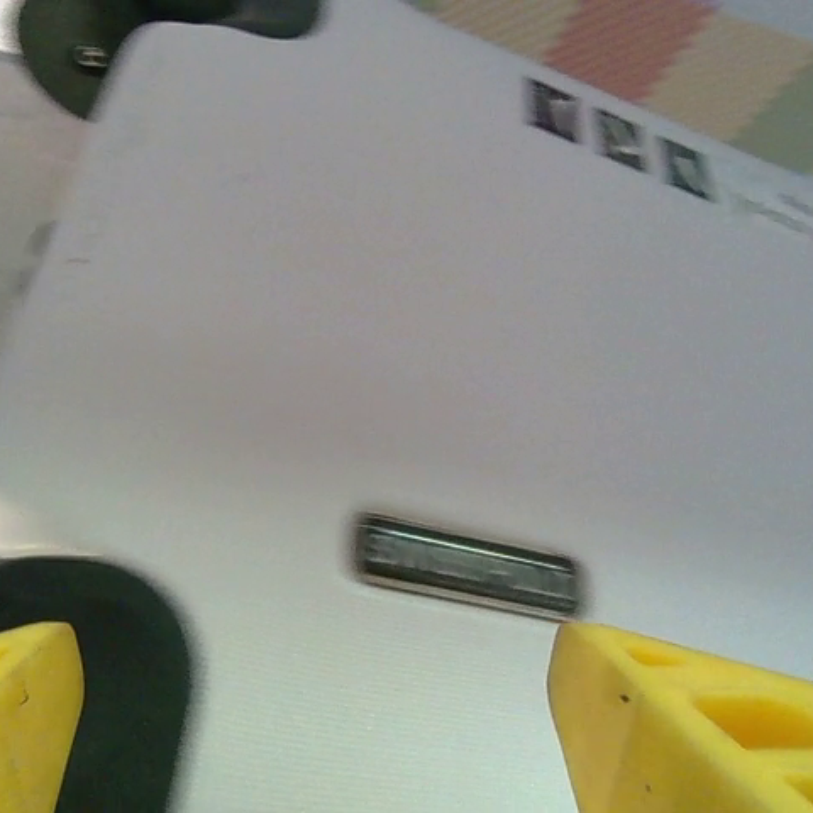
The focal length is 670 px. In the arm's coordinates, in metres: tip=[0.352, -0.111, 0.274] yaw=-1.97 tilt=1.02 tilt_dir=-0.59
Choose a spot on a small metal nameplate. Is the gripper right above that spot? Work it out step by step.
Small metal nameplate: pixel (464, 564)
Where the gripper would land: (261, 693)
Gap right in the picture ≈ 0.043 m
Gap up in the picture ≈ 0.027 m
Picture right, in the arm's axes = (cos(yaw), sin(yaw)) = (cos(-1.97), sin(-1.97)) = (-0.389, -0.921)
Picture up, in the arm's axes = (-sin(yaw), cos(yaw)) = (0.921, -0.389)
Move = gap right × picture right + gap up × picture up = 0.043 × (-0.389, -0.921) + 0.027 × (0.921, -0.389) = (0.008, -0.050) m
New position = tip + move = (0.352, -0.111) + (0.008, -0.050) = (0.360, -0.161) m
Distance to move = √(0.008² + (-0.050)²) = 0.051 m
Lined up (within 0.02 m)? 0.051 ≥ 0.02, so no
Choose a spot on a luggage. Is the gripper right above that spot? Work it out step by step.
Luggage: pixel (420, 305)
Where the gripper would land: (261, 693)
Gap right in the picture ≈ 0.037 m
Gap up in the picture ≈ 0.093 m
Picture right, in the arm's axes = (cos(yaw), sin(yaw)) = (cos(-1.97), sin(-1.97)) = (-0.389, -0.921)
Picture up, in the arm's axes = (-sin(yaw), cos(yaw)) = (0.921, -0.389)
Move = gap right × picture right + gap up × picture up = 0.037 × (-0.389, -0.921) + 0.093 × (0.921, -0.389) = (0.071, -0.070) m
New position = tip + move = (0.352, -0.111) + (0.071, -0.070) = (0.423, -0.181) m
Distance to move = √(0.071² + (-0.070)²) = 0.100 m
Lined up (within 0.02 m)? 0.100 ≥ 0.02, so no
